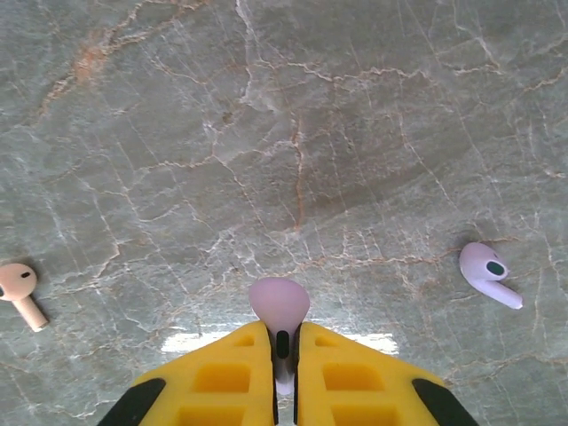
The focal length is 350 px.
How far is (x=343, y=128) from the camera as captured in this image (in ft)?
0.42

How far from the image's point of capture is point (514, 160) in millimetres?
124

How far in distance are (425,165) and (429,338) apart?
0.231 ft

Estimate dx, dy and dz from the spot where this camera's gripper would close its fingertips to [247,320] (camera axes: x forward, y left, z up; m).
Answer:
(0.054, 0.018, -0.012)

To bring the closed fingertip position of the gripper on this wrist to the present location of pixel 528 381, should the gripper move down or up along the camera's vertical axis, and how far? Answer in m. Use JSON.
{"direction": "down", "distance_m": 0.035}

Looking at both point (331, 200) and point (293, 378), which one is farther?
point (331, 200)

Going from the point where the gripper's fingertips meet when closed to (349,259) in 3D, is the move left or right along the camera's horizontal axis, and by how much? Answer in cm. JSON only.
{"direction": "right", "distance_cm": 2.4}

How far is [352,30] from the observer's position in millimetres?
121

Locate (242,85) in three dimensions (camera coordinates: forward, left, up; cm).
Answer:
(12.8, 1.7, 4.6)

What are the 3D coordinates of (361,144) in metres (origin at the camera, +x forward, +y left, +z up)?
(0.128, -0.027, 0.024)

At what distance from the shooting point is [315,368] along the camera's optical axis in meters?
0.07

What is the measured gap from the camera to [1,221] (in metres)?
0.15

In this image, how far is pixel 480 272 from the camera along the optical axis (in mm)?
120

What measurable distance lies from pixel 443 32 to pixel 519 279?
9.6 cm

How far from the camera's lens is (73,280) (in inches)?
5.96

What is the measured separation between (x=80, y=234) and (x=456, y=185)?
0.15 m

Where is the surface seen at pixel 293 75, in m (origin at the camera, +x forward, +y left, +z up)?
(0.126, -0.002, 0.049)

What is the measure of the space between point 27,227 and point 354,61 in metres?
0.15

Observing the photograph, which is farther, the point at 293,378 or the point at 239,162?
the point at 239,162

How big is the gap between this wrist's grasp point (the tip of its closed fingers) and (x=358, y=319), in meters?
0.06

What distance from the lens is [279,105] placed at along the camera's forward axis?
0.13 m

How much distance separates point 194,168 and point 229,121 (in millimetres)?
23

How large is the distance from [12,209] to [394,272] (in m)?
0.16

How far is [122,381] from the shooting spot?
6.29 inches
